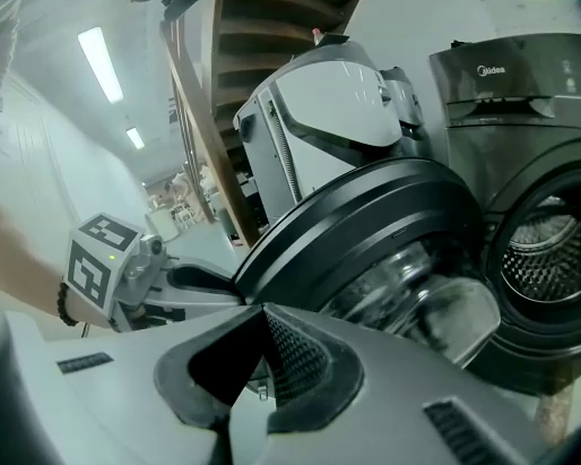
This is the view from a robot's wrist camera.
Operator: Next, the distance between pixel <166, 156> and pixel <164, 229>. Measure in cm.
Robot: 172.5 centimetres
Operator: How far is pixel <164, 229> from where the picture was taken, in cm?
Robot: 290.7 centimetres
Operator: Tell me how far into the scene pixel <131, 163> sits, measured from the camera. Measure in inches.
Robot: 101.8 inches
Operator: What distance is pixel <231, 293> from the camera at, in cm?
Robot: 17.2 centimetres
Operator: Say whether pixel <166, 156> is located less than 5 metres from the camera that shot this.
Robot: yes
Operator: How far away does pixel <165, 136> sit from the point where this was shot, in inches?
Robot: 113.4 inches
